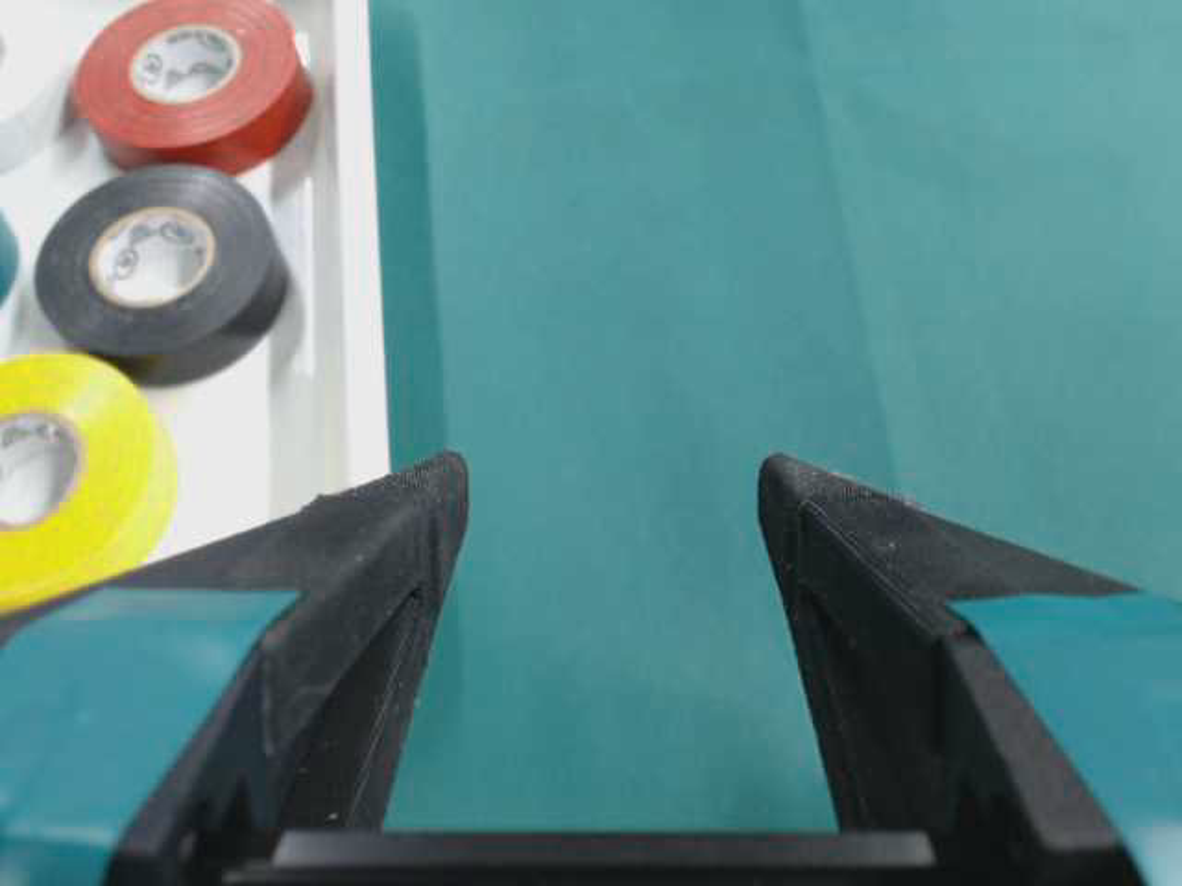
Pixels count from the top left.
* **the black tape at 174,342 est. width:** 0.068 m.
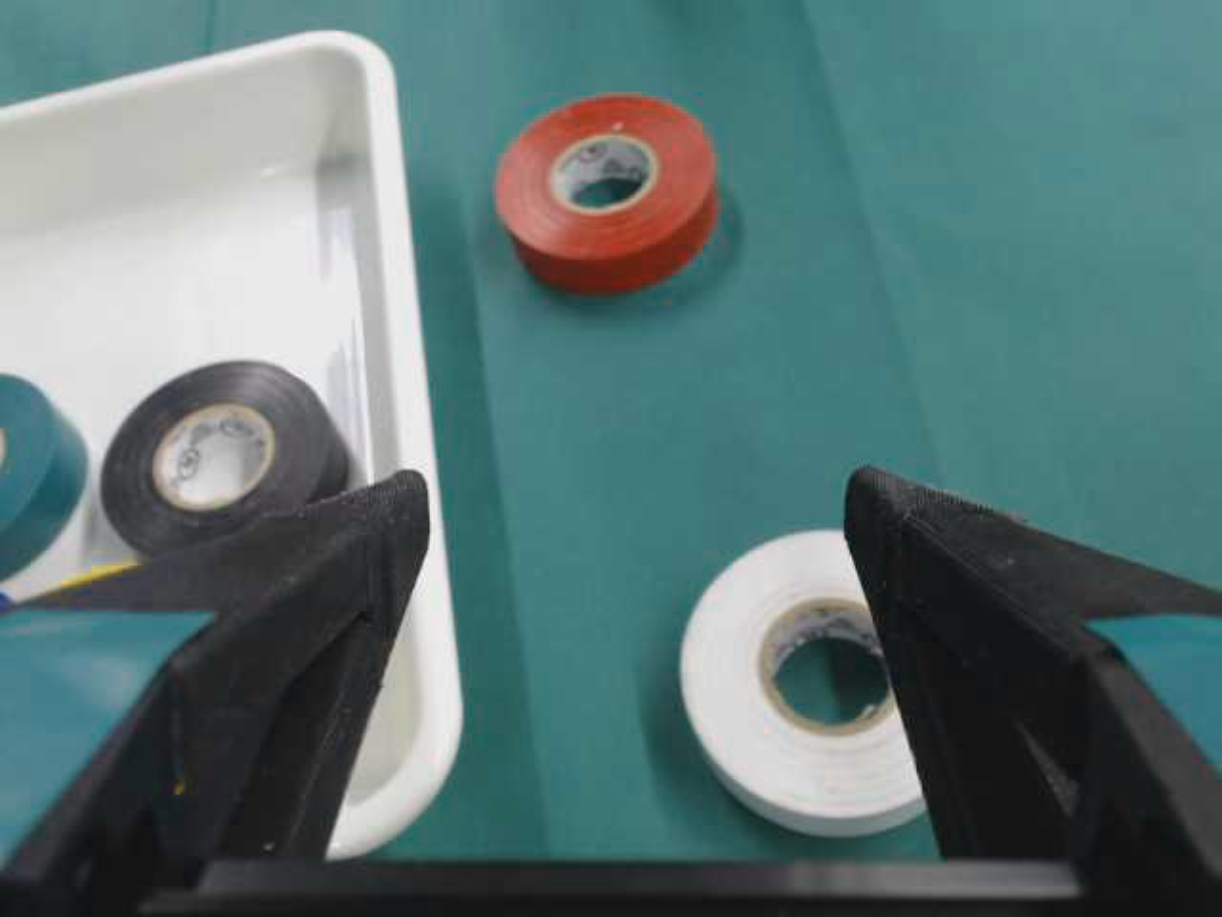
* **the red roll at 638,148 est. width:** 0.073 m.
